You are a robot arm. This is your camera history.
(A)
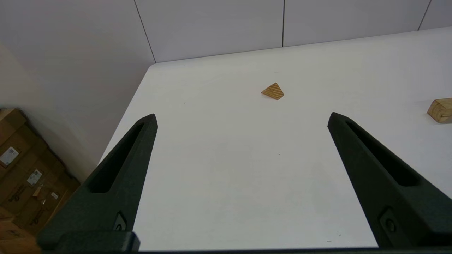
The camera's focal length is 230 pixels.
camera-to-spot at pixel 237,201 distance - 32 cm
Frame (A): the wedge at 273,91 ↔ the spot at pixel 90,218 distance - 49 cm
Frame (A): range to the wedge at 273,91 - 52 cm
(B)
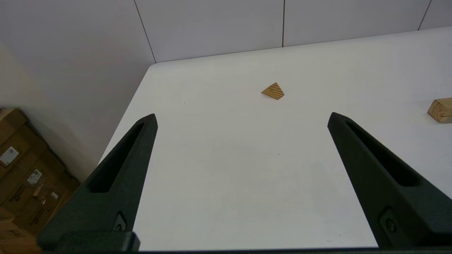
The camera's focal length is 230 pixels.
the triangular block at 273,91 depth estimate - 52 cm
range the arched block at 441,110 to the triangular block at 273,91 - 29 cm
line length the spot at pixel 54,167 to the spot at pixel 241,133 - 108 cm
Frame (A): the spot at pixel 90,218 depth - 6 cm
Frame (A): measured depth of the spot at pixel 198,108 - 50 cm
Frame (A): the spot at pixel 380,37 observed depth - 68 cm
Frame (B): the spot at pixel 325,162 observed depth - 35 cm
